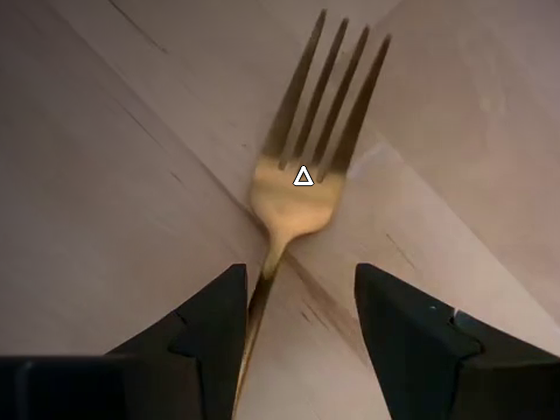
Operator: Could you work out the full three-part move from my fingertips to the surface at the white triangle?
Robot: 0.1 cm left, 2.7 cm up, 1.0 cm forward
